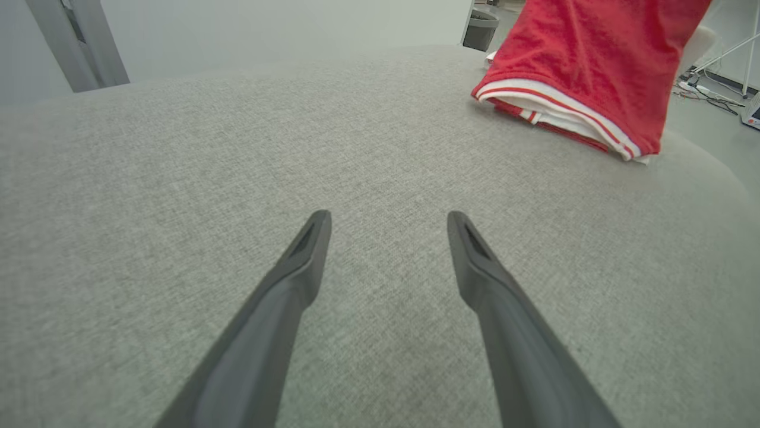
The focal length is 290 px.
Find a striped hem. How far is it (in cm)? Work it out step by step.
Pixel: (558, 107)
Opposite edges: (490, 82), (637, 145)
Size in the image = √((637 − 490)² + (145 − 82)²) = 160 px
True size ≈ 14.0 cm
Distance = focal length × true size ÷ size in the image = 290 × 14.0 ÷ 160 = 25.4 cm
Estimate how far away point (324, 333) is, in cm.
10.2
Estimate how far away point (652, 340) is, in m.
0.129
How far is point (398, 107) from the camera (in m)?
0.239
